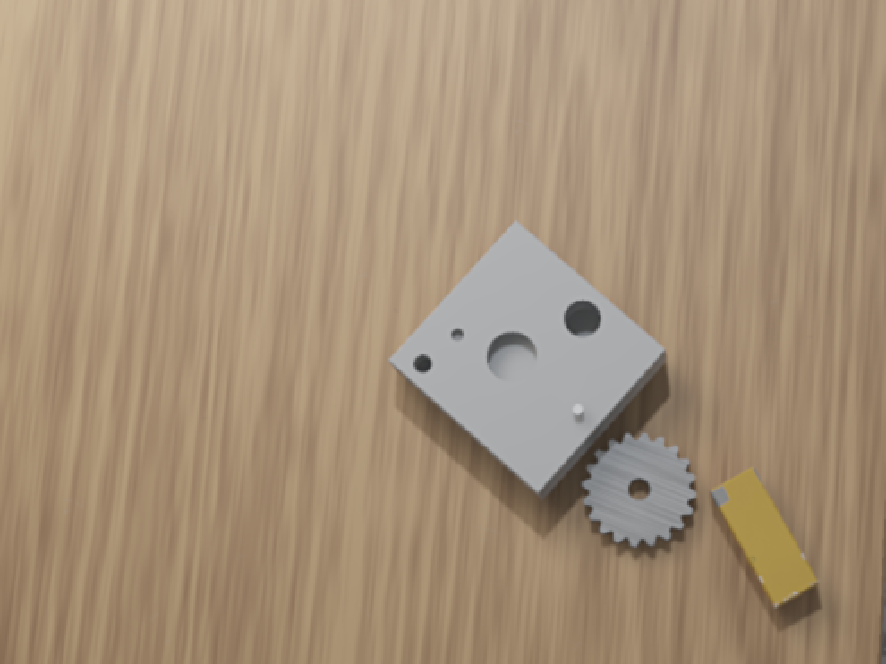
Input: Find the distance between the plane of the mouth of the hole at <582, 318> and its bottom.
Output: ~0.021 metres
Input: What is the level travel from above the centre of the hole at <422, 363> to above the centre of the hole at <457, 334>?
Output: ~0.021 metres
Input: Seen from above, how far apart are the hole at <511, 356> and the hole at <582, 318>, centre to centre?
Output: ~0.037 metres
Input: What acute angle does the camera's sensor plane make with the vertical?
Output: ~78 deg
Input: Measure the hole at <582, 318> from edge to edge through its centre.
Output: ~0.018 metres
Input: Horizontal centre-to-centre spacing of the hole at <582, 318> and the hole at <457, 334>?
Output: ~0.059 metres
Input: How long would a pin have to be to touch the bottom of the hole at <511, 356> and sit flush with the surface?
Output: ~0.009 metres
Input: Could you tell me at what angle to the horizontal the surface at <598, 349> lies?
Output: ~0 deg
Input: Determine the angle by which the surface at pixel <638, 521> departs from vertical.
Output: ~90 deg
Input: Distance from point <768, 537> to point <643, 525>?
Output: ~0.059 metres
